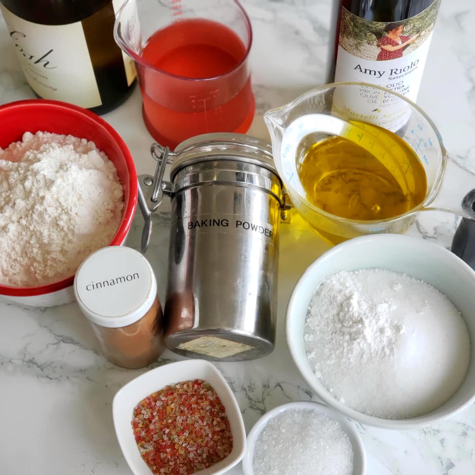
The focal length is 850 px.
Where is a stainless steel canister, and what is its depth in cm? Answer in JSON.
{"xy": [219, 245], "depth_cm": 51.8}
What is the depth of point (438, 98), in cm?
62.2
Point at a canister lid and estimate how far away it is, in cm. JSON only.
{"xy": [223, 150], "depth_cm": 53.4}
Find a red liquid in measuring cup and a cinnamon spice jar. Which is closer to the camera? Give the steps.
Red liquid in measuring cup: pixel (191, 95), depth ≈ 56.1 cm
Cinnamon spice jar: pixel (121, 304), depth ≈ 47.9 cm
Depths: 47.9 < 56.1
Answer: cinnamon spice jar
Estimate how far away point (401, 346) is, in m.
0.49
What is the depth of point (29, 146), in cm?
56.7
